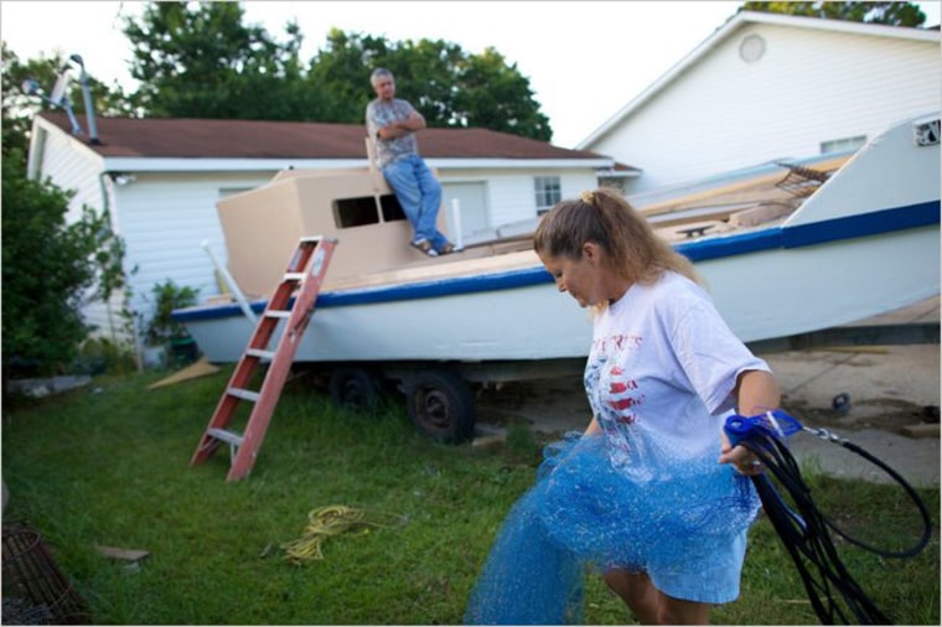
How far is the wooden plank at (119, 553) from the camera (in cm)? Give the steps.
Opposite edges: (95, 549), (149, 555)
Physical span: about 29.8 cm
Span in the image = sqrt((149 - 95)^2 + (555 - 549)^2) = 54 px
Focal length: about 740 px
Distance from the camera = focal length * physical span / span in the image = 740 * 29.8 / 54 = 408.4 cm
